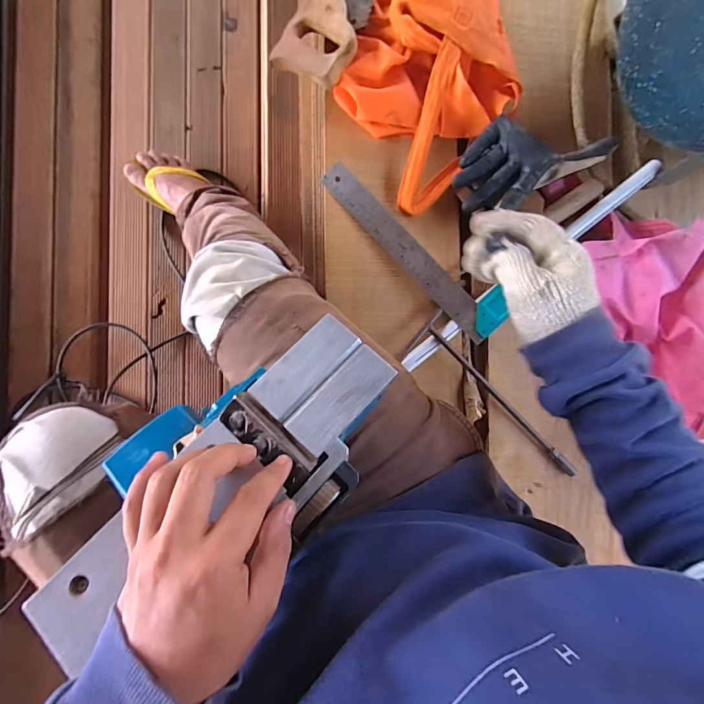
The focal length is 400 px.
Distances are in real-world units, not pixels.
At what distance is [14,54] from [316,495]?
1.099 m

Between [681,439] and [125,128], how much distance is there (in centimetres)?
98.4

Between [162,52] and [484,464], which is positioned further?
[162,52]

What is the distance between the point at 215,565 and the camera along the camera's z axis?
216 millimetres

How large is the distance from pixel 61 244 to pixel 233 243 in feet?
1.912

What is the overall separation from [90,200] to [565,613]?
96.2 centimetres

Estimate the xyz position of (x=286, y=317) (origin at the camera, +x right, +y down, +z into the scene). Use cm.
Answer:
(-6.2, -3.3, 38.1)

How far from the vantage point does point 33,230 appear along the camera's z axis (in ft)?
2.531

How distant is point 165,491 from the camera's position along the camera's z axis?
9.35 inches

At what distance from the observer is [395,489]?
1.202 ft

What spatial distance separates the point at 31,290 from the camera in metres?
0.769

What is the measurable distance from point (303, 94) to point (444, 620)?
0.696 m

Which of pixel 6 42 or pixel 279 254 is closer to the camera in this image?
pixel 279 254

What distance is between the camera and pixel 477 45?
1.669ft

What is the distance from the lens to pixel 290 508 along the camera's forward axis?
268 mm

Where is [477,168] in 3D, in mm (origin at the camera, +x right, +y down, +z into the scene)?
(162, -236, 520)

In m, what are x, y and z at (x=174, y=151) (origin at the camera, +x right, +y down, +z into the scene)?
(-0.350, -0.396, 0.796)

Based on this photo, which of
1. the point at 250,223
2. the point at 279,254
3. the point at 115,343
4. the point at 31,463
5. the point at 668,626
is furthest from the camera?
the point at 115,343

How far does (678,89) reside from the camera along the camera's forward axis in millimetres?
433

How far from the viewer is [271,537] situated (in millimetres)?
252

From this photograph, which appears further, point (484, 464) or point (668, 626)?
point (484, 464)

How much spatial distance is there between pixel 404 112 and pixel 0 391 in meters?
0.885

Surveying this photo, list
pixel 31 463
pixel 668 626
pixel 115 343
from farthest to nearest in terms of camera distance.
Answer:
pixel 115 343 > pixel 31 463 > pixel 668 626
